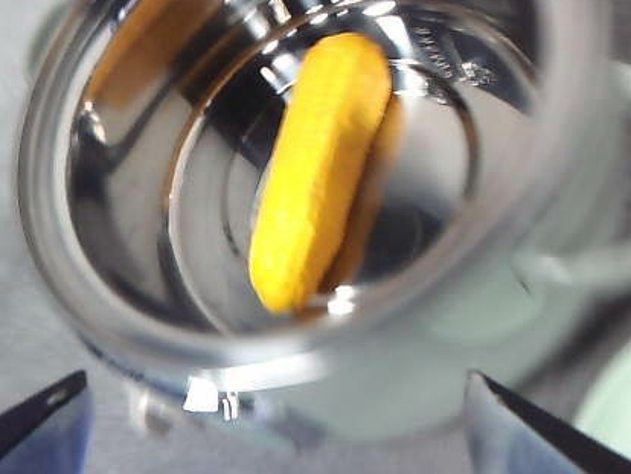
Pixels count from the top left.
Query: Along the gripper's forward direction, how far do the fingertips have left to the corn at <343, 89> (cm)? Leave out the unit.
Result: 19.2
Query: Shift the hand to face the corn at <343, 89>: how much over and up or down (cm)? Leave out the unit. Count right and up as positive.
Result: 2.9, 3.2
